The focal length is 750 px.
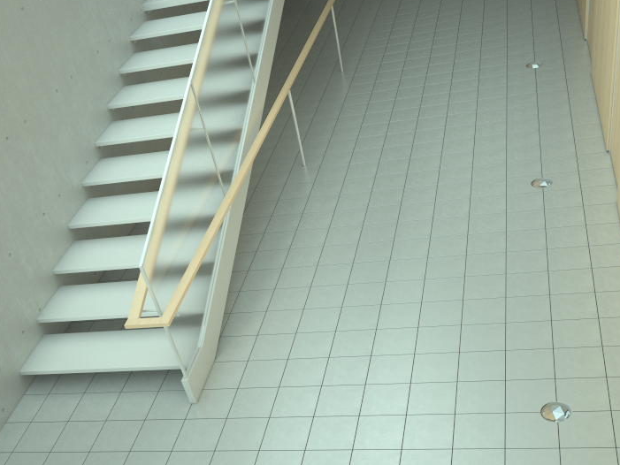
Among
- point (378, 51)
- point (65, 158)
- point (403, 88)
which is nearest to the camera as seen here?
point (65, 158)

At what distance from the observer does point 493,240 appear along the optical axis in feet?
21.5

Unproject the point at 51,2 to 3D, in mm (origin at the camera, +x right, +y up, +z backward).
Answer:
(-2234, 1904, -7308)

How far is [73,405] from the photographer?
573 centimetres

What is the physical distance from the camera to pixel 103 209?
710cm

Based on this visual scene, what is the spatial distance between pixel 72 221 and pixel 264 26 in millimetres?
2681

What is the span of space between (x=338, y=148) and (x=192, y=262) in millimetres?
3706

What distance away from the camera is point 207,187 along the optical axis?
617cm

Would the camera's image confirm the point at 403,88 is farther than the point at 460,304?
Yes

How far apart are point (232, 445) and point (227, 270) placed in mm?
1772

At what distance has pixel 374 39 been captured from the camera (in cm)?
1178

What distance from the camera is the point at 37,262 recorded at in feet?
21.2

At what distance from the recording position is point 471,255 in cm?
644

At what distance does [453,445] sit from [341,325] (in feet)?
5.31

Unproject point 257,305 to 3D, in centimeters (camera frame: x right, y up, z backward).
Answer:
(-44, -61, -643)

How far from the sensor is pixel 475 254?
21.1 feet

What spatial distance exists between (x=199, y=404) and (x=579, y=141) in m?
4.69

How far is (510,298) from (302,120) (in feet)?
15.1

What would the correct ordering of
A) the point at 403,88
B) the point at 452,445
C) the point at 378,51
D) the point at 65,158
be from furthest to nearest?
the point at 378,51 > the point at 403,88 > the point at 65,158 > the point at 452,445

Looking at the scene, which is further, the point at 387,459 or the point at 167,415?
the point at 167,415

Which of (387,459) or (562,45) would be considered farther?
(562,45)

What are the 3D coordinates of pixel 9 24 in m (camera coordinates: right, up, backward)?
(-2.38, 1.57, -6.65)

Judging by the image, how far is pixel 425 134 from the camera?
28.4ft
